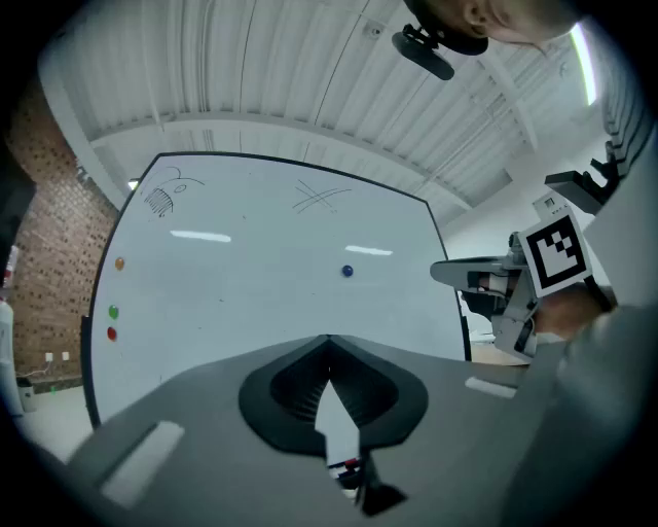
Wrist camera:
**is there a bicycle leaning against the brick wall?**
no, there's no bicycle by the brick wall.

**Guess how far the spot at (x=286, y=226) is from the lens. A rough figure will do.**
Roughly 383 millimetres.

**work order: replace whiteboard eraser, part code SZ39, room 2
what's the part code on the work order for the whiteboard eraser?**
the part code is SZ39.

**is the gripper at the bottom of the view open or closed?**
it looks closed, with its jaws meeting around a pale pointed object.

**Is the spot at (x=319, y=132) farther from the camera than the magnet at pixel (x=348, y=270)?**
Yes.

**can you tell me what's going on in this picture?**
a fisheye view looks past a gripper at a whiteboard with some doodles and round colored magnets on it, with a person and a second device with a black and white square marker on the right.

